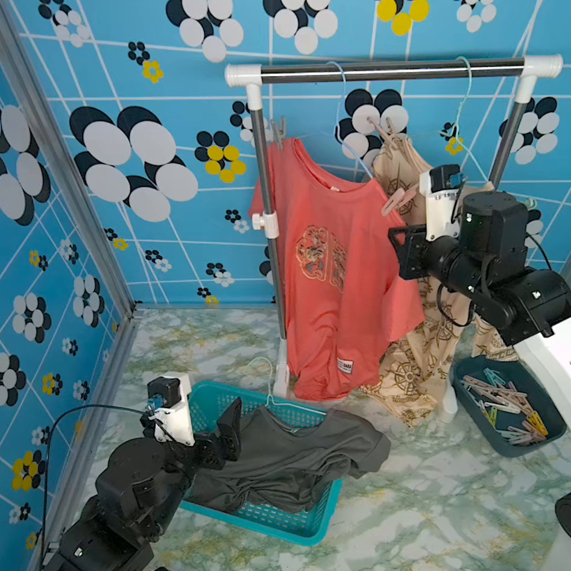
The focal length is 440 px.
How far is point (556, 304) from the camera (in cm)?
47.7
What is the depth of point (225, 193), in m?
1.008
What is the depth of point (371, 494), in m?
0.897
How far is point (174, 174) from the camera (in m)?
0.973
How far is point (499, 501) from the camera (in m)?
0.886
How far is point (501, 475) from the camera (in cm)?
92.5
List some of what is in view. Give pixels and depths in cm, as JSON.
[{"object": "pink clothespin on t-shirt", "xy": [392, 136], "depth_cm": 82.1}, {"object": "pile of coloured clothespins", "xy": [503, 406], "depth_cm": 101.5}]
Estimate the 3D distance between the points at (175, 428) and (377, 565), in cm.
49.0
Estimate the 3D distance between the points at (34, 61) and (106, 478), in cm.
79.4
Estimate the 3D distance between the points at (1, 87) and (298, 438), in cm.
83.4
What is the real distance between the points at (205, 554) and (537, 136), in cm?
105.5
